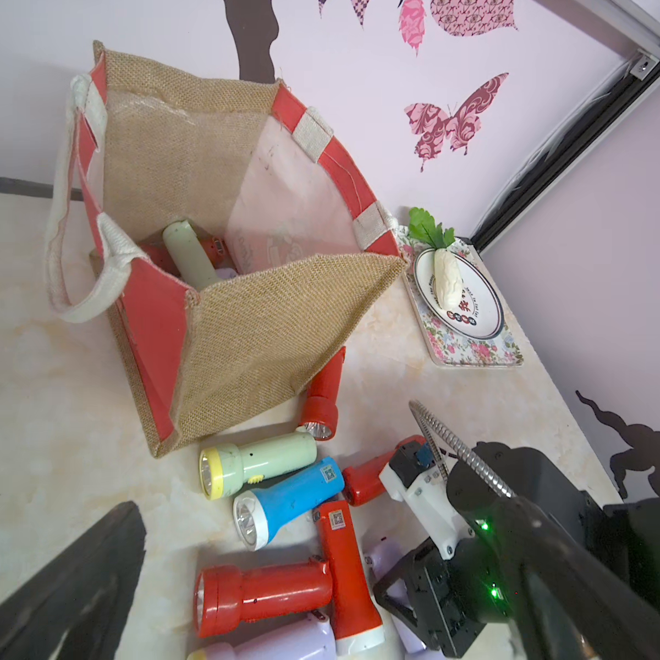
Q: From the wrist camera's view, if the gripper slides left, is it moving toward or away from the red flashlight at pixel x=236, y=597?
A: toward
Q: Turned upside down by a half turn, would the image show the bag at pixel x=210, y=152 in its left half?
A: no
